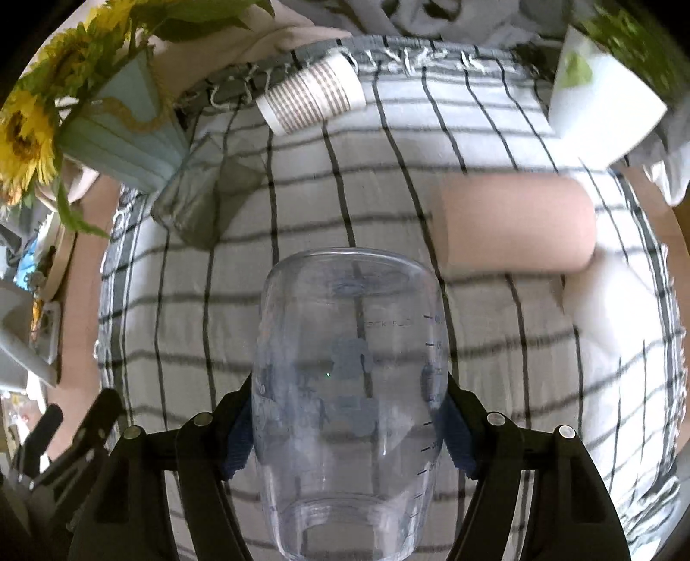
Input: Range to the spot at pixel 473,414, in millimeters?
Output: Around 76 millimetres
Input: Camera-to-spot at pixel 561,334 range, in millimeters?
Output: Around 160 millimetres
Input: How far is the spot at pixel 498,436 from where the picture was taken, in millimeters?
Output: Around 63 millimetres
Input: Kindly provide the distance between the spot at pixel 546,409 and the spot at pixel 374,149. Use millimeters.
Output: Around 265 millimetres
Input: Does the spot at pixel 546,409 lie farther from the camera than the spot at pixel 198,307?
Output: No
